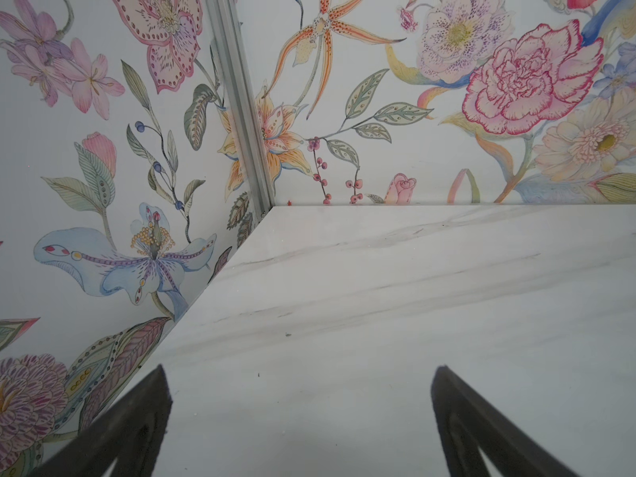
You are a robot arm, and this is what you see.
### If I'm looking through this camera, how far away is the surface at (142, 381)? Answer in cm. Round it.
I'd estimate 8 cm.

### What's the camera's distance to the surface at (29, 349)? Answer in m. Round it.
Depth: 0.22 m.

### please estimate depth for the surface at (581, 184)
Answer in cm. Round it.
I'd estimate 44 cm.

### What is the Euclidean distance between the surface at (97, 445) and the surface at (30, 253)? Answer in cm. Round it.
It's about 25 cm.

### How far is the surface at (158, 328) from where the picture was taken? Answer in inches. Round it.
Estimated at 14 in.

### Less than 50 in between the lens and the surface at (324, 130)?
yes

